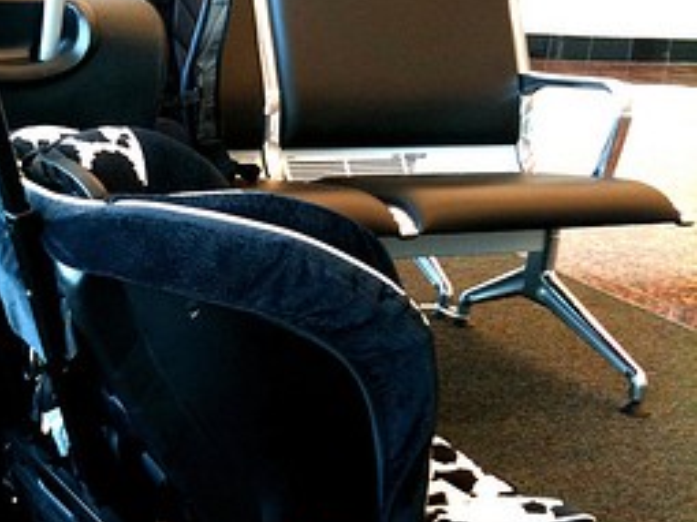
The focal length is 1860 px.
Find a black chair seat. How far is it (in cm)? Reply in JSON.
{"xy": [517, 200], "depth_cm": 307.3}
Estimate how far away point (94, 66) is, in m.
2.104
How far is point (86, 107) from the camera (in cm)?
212.0
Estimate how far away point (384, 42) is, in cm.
349.6
